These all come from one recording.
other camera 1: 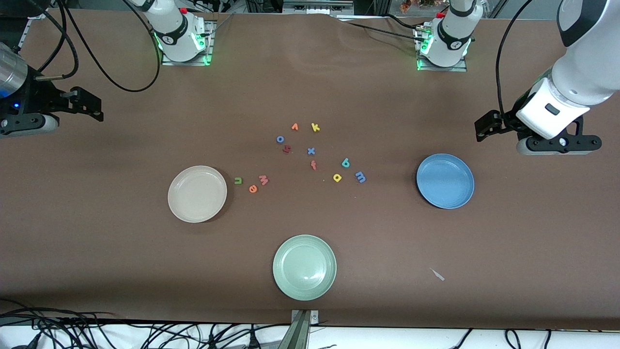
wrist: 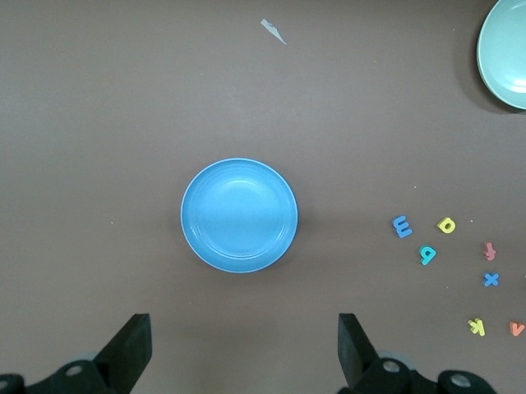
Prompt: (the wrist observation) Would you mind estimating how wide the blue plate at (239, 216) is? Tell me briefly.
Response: The blue plate at (239, 216): about 200 millimeters.

